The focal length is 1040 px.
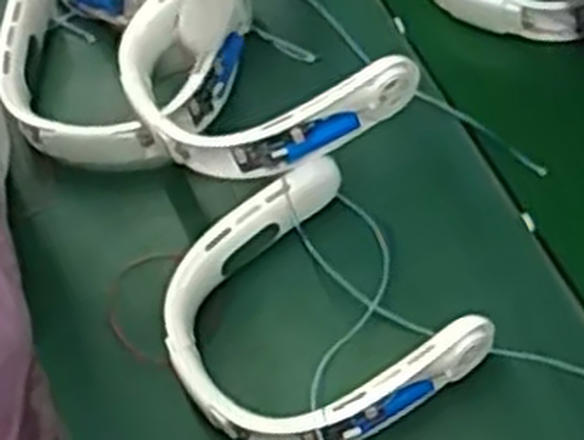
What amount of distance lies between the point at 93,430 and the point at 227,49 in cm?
36.5

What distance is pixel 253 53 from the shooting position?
1023mm

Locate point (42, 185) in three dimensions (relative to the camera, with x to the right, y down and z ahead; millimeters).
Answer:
(-220, -29, 953)

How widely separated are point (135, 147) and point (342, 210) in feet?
0.627

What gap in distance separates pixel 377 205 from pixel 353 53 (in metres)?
0.166

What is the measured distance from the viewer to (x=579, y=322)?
2.677 ft

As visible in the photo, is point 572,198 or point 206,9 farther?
point 572,198

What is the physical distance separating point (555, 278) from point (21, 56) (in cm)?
52.4

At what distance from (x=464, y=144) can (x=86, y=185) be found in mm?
336

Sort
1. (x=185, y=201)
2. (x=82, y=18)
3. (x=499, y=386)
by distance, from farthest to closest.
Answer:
(x=82, y=18) > (x=185, y=201) > (x=499, y=386)

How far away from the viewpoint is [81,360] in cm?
90.8

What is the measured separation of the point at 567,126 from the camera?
0.955 meters

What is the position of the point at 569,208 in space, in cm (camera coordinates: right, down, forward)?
(25.6, -1.1, 95.1)

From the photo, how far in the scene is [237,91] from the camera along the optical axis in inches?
40.77

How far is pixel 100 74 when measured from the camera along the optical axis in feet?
3.347

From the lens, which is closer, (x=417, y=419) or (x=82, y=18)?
(x=417, y=419)

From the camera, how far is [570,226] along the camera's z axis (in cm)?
94.6

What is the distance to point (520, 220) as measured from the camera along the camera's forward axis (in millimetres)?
873

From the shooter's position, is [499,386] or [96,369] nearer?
[499,386]

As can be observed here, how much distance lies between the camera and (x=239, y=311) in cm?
84.7

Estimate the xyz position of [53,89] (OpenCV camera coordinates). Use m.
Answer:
(-0.219, -0.119, 0.995)

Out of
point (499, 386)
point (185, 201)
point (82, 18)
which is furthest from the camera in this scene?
point (82, 18)

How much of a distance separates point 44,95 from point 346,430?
0.444m
